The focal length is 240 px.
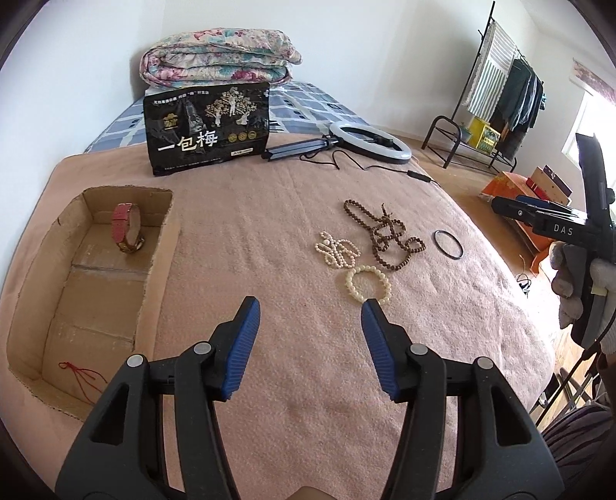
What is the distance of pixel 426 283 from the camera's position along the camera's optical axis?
31.2 centimetres

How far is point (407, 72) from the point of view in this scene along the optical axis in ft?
4.768

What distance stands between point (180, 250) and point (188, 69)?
96.8 centimetres

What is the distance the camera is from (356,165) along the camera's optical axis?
51.5 cm

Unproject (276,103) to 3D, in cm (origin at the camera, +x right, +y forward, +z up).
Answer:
(-12.9, 82.0, 55.0)

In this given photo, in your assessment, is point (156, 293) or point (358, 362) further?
point (358, 362)

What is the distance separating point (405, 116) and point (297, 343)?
217.3 centimetres

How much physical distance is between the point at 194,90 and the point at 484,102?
7.292 ft

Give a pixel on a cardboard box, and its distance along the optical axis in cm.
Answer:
(159, 246), 19.4 cm

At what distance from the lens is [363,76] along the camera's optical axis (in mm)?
1439

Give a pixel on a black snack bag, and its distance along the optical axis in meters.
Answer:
(206, 126), 0.358 meters

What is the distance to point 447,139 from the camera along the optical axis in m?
1.955

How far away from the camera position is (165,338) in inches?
7.46

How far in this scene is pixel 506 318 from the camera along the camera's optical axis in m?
0.291

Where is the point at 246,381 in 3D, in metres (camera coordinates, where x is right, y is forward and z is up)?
(-0.057, 0.184, -0.127)

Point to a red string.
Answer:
[78, 374]

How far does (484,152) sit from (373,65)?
1.372 m

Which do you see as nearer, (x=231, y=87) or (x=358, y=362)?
(x=358, y=362)

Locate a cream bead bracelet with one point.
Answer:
(367, 285)

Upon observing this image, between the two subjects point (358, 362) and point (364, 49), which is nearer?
point (358, 362)

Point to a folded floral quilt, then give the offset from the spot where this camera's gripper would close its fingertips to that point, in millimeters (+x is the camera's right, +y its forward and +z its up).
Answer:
(220, 61), offset (-390, 639, 833)

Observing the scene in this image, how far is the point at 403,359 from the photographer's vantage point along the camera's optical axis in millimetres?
70

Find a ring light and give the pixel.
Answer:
(369,143)
